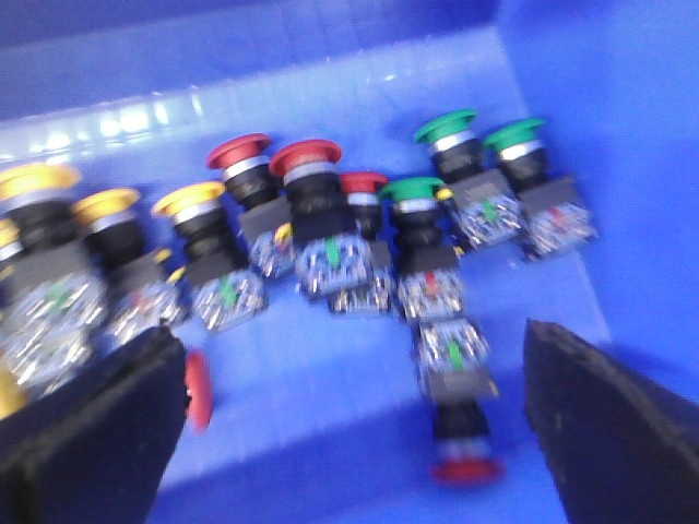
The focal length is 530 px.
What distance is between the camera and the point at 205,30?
1.069ft

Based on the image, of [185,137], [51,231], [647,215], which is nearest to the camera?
[51,231]

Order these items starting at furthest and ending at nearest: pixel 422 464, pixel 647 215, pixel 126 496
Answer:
1. pixel 422 464
2. pixel 647 215
3. pixel 126 496

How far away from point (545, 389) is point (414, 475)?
0.715 ft

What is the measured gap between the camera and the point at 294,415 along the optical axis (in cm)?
29.2

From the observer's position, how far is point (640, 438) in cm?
7.2

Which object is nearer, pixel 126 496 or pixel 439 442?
pixel 126 496

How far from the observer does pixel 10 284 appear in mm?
234

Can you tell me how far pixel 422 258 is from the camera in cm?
28.7

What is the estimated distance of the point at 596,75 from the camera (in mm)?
274

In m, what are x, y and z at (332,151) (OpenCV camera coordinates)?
(-0.009, -0.045, 0.276)

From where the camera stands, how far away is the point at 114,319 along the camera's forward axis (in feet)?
0.860

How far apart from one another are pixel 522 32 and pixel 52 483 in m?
0.334

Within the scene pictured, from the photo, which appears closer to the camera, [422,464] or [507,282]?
[422,464]

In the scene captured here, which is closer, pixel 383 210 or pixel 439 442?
pixel 439 442

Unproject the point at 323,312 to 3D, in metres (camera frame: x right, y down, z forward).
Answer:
(-0.015, 0.043, 0.305)

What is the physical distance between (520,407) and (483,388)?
0.155ft

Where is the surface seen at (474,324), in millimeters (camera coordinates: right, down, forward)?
(66, 46, 286)

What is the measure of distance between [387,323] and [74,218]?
0.554ft

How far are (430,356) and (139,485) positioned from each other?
20.7cm

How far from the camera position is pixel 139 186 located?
0.302 metres

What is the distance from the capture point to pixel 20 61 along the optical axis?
1.008 feet

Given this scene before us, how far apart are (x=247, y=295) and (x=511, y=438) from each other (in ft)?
0.544
